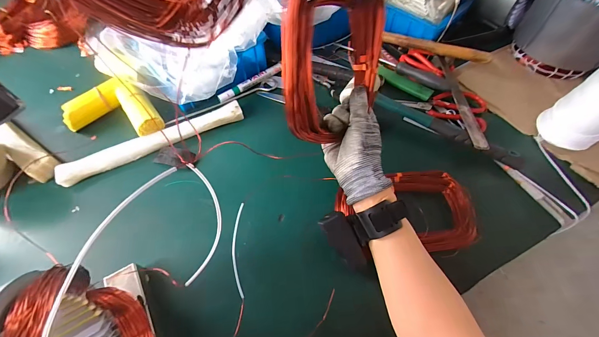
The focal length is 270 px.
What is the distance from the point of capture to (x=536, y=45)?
0.475 metres

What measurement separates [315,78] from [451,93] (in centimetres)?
23.9

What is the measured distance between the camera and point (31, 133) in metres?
0.484

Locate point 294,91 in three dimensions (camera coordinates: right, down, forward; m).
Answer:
(-0.006, -0.085, 0.301)

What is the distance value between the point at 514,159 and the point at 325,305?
13.52 inches

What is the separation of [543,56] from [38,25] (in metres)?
1.030

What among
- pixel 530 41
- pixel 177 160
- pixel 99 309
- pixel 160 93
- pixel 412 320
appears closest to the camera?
pixel 99 309

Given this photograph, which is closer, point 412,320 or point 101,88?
point 412,320

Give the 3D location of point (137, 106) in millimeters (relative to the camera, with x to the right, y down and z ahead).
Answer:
(-273, -105, 460)

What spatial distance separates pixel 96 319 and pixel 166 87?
27.8cm

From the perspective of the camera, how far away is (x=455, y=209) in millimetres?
366

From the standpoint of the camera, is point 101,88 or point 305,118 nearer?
point 305,118

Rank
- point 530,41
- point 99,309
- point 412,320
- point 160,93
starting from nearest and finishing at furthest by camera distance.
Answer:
point 99,309
point 412,320
point 160,93
point 530,41

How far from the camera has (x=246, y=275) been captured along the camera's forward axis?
1.162 ft

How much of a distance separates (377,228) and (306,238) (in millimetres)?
104

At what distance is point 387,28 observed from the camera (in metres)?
0.558

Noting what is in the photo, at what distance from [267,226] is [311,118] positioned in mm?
167

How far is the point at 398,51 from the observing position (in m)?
0.550

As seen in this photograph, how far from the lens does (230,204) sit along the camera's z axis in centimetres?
40.5

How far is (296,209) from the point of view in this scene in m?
0.397

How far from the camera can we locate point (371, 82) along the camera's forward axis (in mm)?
334

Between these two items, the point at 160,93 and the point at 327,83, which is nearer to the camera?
the point at 160,93

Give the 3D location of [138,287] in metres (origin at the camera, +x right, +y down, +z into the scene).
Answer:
(-0.193, 0.142, 0.326)
